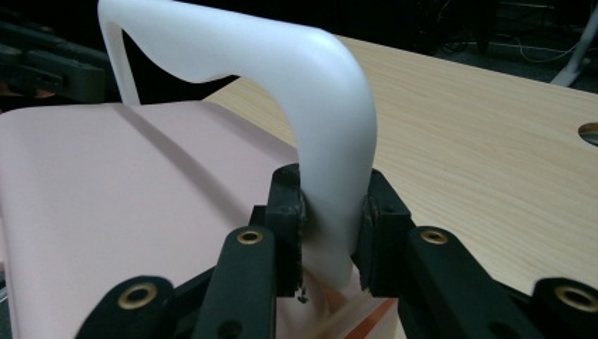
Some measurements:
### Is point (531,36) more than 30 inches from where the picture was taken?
Yes

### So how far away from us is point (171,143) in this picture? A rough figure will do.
~18 centimeters

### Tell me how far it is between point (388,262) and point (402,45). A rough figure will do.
~175 centimeters

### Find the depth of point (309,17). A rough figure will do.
~166 centimeters

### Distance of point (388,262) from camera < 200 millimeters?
Yes

